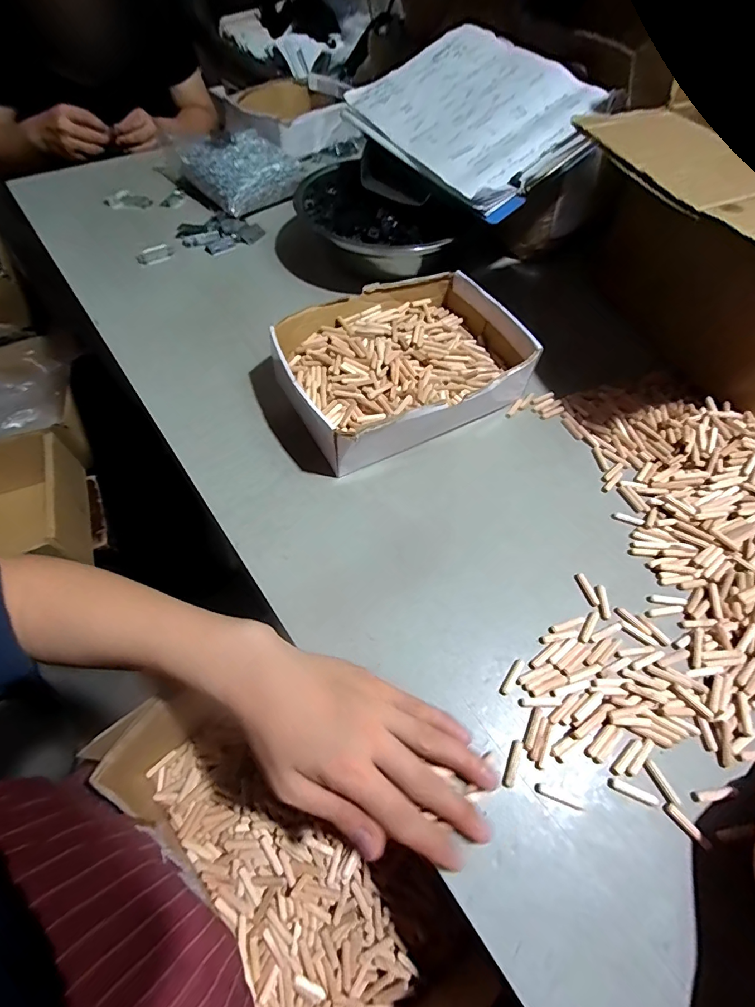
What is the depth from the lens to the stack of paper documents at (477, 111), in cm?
54.9
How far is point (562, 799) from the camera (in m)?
0.282
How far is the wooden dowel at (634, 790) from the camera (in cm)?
28.6
